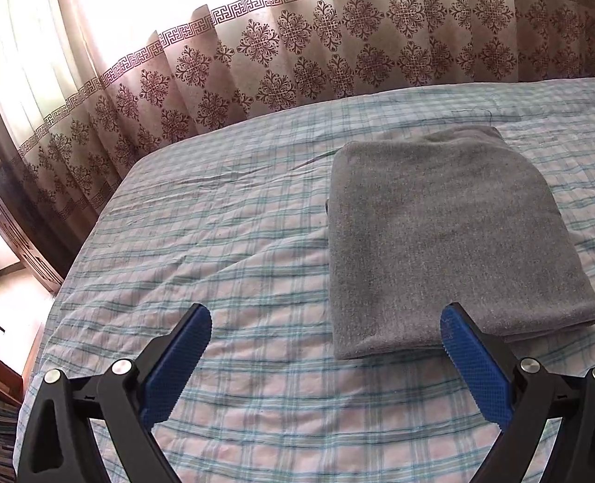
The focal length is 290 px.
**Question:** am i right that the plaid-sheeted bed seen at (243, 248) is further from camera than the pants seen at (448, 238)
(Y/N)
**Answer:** Y

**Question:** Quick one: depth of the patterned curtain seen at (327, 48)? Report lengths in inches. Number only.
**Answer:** 24.6

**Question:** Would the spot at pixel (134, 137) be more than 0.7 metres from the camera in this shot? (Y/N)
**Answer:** Y

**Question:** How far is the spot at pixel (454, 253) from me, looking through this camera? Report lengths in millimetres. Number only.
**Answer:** 206

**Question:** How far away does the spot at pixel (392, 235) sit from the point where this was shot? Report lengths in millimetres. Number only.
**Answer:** 233

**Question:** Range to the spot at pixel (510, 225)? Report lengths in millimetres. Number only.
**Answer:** 199

